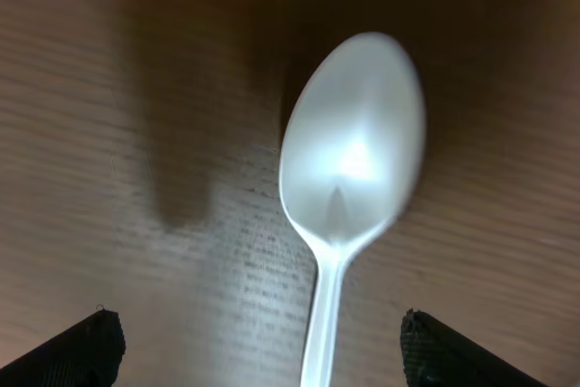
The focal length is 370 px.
Determine if the spoon is positioned left of the end effector. Reply YES or NO.
NO
How much approach distance remains between the fingertips and the spoon?
2.2 cm
